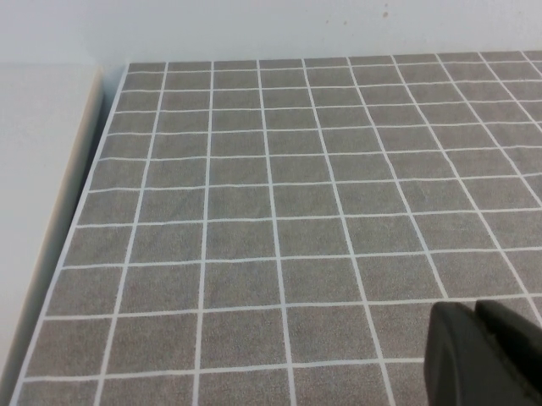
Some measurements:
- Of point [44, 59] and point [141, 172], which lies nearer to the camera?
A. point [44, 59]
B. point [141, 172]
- B
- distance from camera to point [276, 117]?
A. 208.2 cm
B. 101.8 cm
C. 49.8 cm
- C
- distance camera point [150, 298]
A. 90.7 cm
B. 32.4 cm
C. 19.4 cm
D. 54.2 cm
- B
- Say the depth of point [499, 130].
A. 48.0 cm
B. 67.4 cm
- A
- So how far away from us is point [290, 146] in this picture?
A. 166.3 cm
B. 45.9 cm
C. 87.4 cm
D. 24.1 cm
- B
